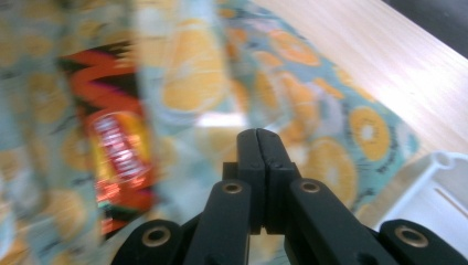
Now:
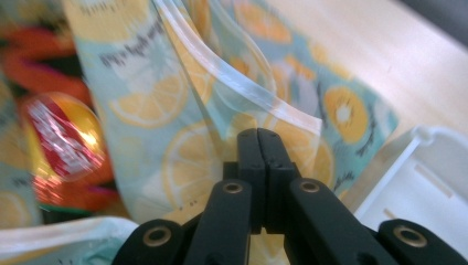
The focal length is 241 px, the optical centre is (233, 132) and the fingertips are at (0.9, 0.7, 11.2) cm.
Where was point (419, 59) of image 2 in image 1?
[441, 84]
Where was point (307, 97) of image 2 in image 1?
[334, 116]
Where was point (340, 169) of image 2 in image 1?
[361, 185]
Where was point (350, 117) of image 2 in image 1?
[373, 137]
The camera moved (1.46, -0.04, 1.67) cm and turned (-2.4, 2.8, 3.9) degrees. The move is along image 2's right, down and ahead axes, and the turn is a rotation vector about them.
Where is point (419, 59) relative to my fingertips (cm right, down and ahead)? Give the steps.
In image 1: (441, 84)
Lens distortion: small
Corrected for the turn = (441, 84) rotated by (2.4, -2.8, -3.9) degrees = (419, 62)
Parallax in y = 62 - 59 = 3 px, too small to triangulate
Depth: about 26.8 cm
Right of the camera: about 21.0 cm
Down from the camera: about -8.3 cm
Offset = (right, down, depth) - fingertips = (21.0, -8.3, 26.8) - (0.9, 0.7, 11.2) = (20.1, -9.0, 15.6) cm
Between the fingers? no
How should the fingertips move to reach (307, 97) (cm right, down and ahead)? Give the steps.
In image 1: (334, 116)
Lens distortion: small
Corrected for the turn = (334, 116) rotated by (2.4, -2.8, -3.9) degrees = (319, 100)
Parallax in x = 319 - 307 = 12 px
Pixels from centre = 319 - 233 = 86 px
Depth = (focal length * move right - pixels from centre * move ahead) / parallax = (241 * 1.46 - 86 * 1.67) / 12 = (351.86 - 143.62) / 12 = 208.24 / 12 = 17.4 cm
Right of the camera = (x - centre x) * depth / focal length = (307 - 233) * 17.4 / 241 = 5.3 cm
Down from the camera = (y - centre y) * depth / focal length = (97 - 132) * 17.4 / 241 = -2.5 cm
Offset = (right, down, depth) - fingertips = (5.3, -2.5, 17.4) - (0.9, 0.7, 11.2) = (4.4, -3.2, 6.2) cm
Between the fingers? no
